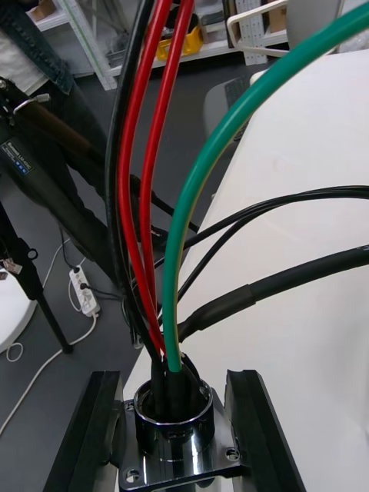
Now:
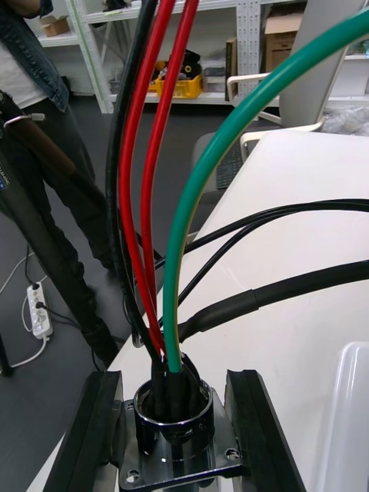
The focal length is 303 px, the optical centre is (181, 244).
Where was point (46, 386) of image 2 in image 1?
[104, 356]
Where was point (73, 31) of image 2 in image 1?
[60, 8]
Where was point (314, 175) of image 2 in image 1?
[334, 100]
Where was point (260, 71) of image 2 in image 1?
[261, 3]
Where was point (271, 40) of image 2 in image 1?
out of view
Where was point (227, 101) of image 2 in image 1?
[232, 48]
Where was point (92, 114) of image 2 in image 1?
[96, 93]
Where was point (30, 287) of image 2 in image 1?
[71, 271]
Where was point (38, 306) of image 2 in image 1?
[82, 287]
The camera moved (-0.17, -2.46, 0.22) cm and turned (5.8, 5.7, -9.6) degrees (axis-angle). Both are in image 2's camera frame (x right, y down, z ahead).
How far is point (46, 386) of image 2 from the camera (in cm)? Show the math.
Match in image 1: (104, 356)
Lens distortion: small
Corrected for the turn = (104, 356) rotated by (-5.8, -5.7, 9.6) degrees = (45, 378)
Shift in y = 378 - 386 = -8 px, too small to triangulate
Depth ≈ 94.2 cm
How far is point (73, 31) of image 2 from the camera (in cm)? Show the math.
Match in image 1: (60, 8)
Lens distortion: too large to triangulate
Depth ≈ 262.7 cm
